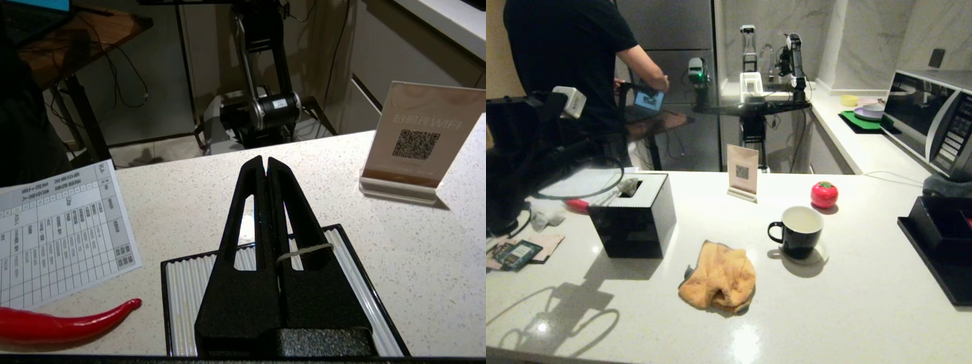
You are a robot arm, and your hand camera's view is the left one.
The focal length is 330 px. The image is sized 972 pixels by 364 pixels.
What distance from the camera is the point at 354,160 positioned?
49.9 cm

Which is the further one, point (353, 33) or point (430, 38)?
point (353, 33)

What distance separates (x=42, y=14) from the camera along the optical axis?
3.620 feet

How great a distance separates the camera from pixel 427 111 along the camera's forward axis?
0.37 meters

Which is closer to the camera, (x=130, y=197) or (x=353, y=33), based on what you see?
(x=130, y=197)

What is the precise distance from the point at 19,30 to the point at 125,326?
1.09 meters

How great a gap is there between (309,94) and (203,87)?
24.33 inches

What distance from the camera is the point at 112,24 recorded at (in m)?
1.06

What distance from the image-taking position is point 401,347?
18.6 centimetres

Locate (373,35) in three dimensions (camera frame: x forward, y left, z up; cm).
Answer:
(121.8, -48.5, 54.3)

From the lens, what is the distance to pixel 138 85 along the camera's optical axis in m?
1.78

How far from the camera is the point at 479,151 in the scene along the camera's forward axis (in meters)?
0.50

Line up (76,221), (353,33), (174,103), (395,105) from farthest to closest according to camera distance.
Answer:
1. (174,103)
2. (353,33)
3. (76,221)
4. (395,105)

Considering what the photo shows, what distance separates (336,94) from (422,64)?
0.61 m

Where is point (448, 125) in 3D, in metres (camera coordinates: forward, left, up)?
(0.377, -0.236, 0.065)

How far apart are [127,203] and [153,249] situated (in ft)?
0.29

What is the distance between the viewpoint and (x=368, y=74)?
1299 mm

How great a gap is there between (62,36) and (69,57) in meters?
0.16

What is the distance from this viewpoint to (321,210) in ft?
1.42

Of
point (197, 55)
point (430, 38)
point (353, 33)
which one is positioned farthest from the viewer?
point (197, 55)

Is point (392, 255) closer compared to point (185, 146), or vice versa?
point (392, 255)

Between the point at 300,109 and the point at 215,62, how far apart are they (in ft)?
2.40

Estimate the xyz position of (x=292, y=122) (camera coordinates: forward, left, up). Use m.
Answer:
(1.284, -0.194, 0.232)
